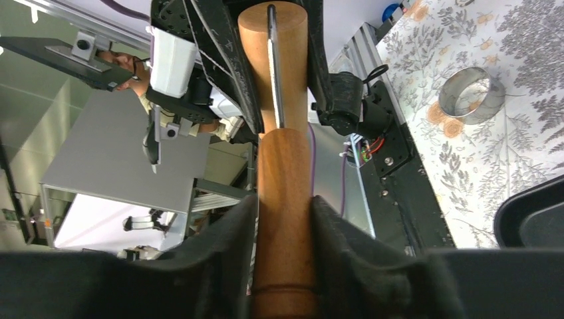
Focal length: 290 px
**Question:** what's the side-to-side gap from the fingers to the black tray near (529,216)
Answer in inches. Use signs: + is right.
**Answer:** 10.3

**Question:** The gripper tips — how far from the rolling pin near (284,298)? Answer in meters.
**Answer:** 0.056

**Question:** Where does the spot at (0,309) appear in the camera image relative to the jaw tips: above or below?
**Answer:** below

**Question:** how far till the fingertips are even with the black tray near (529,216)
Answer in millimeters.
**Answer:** 68

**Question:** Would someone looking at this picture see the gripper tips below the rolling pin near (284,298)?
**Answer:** no

